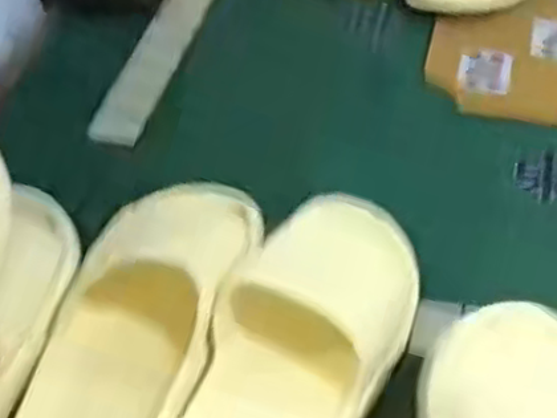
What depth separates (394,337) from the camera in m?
0.511

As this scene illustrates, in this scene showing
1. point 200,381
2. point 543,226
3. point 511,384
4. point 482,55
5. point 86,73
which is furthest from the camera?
point 86,73

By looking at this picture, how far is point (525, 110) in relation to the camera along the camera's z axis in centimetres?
70.4

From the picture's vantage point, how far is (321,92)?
0.785 metres

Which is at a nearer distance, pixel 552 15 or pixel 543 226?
pixel 543 226

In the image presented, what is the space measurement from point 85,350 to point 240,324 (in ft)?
0.291

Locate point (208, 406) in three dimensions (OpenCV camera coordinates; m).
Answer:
(-0.039, 0.111, 0.489)

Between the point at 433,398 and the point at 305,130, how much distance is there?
0.399 meters

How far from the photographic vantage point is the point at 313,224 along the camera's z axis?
54.7 centimetres

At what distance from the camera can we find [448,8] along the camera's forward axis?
2.571 feet

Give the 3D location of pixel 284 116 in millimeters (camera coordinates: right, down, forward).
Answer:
(6, -82, 777)

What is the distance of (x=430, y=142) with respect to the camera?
783mm

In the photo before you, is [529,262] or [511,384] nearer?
[511,384]

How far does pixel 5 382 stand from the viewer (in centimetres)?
50.9

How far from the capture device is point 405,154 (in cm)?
78.6

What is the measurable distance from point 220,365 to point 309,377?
0.052 metres

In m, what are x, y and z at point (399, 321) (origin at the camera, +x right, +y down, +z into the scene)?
(0.073, 0.068, 0.519)

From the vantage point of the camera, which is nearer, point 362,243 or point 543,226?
point 362,243

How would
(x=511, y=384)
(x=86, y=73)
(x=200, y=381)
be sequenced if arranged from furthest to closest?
(x=86, y=73)
(x=200, y=381)
(x=511, y=384)

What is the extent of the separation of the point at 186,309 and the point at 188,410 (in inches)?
2.27

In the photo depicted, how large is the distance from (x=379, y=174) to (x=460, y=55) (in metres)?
0.127

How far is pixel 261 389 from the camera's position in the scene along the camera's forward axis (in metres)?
0.490
